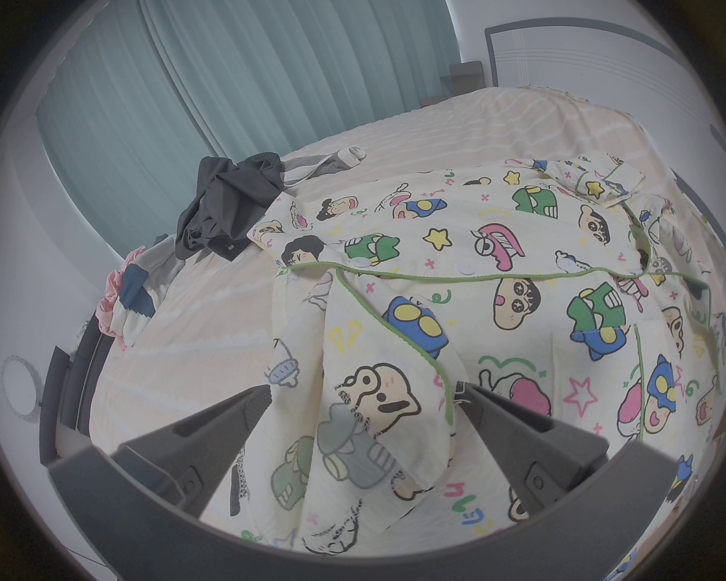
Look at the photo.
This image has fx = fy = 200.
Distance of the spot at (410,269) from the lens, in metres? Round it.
About 0.14 metres.
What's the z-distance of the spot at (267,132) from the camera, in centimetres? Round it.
About 96 centimetres.
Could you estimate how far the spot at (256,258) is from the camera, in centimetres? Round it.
About 27 centimetres.
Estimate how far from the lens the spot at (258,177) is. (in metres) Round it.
About 0.25 metres.
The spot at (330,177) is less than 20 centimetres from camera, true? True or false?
False.
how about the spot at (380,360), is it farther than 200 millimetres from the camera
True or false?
False.
